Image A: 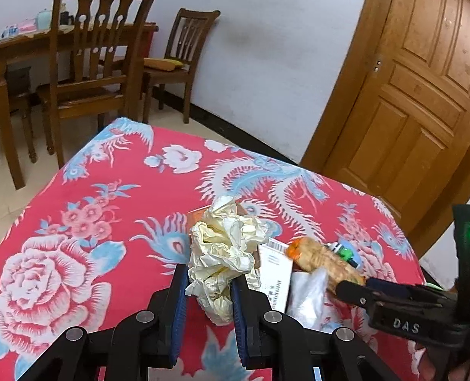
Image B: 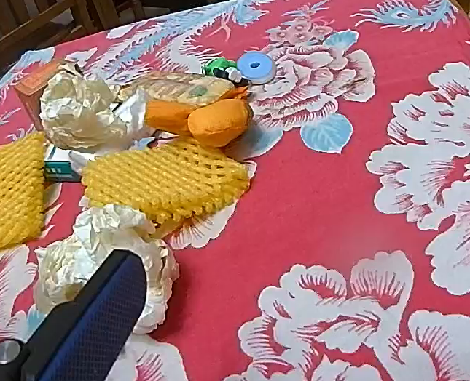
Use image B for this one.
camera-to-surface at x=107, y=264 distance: 110 millimeters.
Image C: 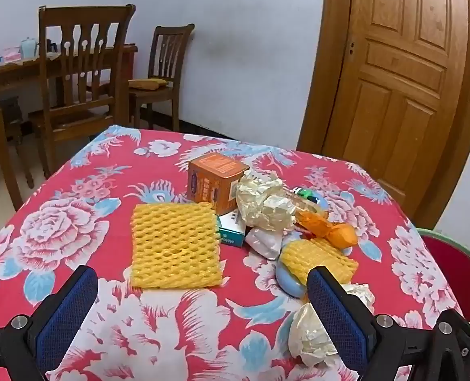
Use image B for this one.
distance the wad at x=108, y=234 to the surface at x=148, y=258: 20 millimeters.
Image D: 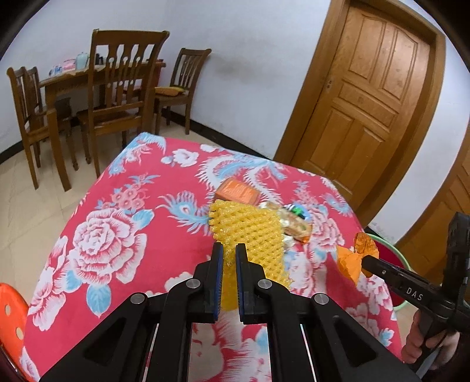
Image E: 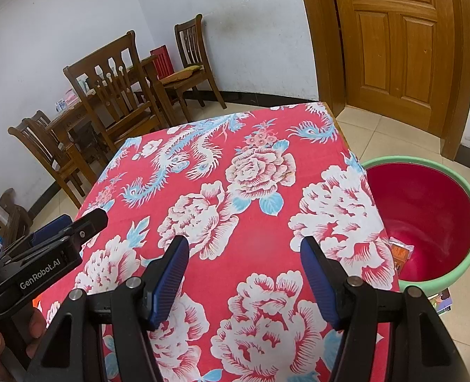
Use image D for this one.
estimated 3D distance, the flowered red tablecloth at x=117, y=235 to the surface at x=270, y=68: 1496 millimeters.
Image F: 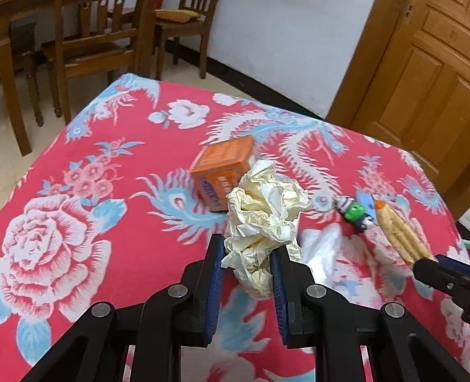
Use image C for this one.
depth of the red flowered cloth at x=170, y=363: 135 millimeters.
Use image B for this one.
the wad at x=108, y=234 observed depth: 191 millimeters.
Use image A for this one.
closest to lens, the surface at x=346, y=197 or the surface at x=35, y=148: The surface at x=346, y=197.
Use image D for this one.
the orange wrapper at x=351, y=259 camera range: 176 millimeters.
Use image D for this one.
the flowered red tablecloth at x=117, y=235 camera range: 200 millimeters.
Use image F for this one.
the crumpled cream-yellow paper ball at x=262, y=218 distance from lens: 110 millimeters.
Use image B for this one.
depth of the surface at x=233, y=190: 246 millimeters.
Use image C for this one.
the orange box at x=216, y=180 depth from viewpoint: 236 millimeters.
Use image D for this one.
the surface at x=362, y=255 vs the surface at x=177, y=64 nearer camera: The surface at x=362, y=255.
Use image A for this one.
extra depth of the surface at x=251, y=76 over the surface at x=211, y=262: 1334 millimeters.
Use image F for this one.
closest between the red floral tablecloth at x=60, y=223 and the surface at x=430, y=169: The red floral tablecloth at x=60, y=223.
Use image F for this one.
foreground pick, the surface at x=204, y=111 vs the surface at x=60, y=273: The surface at x=60, y=273.
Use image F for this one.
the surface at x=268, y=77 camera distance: 1502 millimeters.
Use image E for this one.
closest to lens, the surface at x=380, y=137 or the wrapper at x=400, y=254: The wrapper at x=400, y=254.
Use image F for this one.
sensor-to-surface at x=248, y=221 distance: 113 millimeters.
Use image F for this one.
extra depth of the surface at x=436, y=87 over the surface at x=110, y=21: 289 millimeters.
